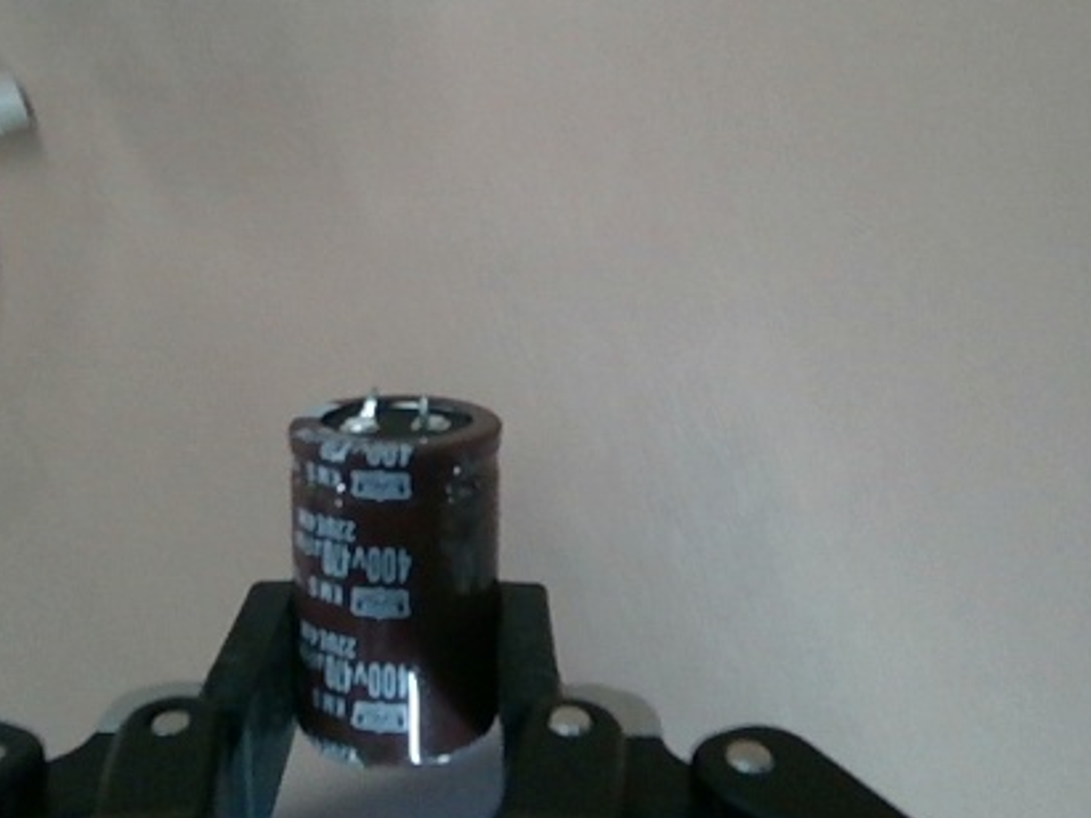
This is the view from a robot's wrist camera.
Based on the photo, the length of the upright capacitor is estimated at 5.1 cm.
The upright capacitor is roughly 2.8 cm across.
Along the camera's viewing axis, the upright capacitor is 13.5 cm out.
